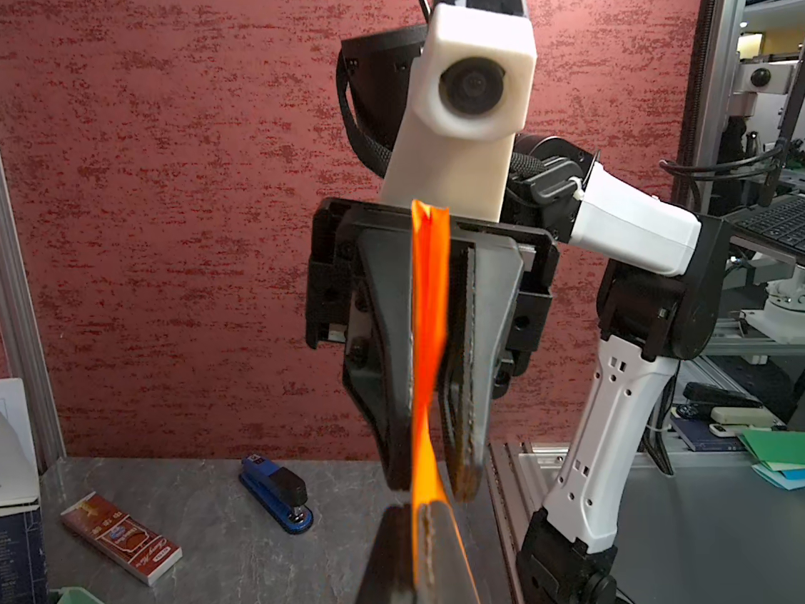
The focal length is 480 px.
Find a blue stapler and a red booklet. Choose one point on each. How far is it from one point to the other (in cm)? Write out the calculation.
Blue stapler: pixel (280, 491), depth ≈ 68.1 cm
Red booklet: pixel (142, 550), depth ≈ 62.4 cm
Difference in the image plane ≈ 16.9 cm
Depth difference = 68.1 − 62.4 = 5.7 cm
Straight-line distance = √(difference in the image plane² + depth difference²) = √(16.9² + 5.7²) = 17.8 cm
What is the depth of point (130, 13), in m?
0.645
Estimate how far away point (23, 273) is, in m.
0.733
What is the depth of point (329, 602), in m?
0.581
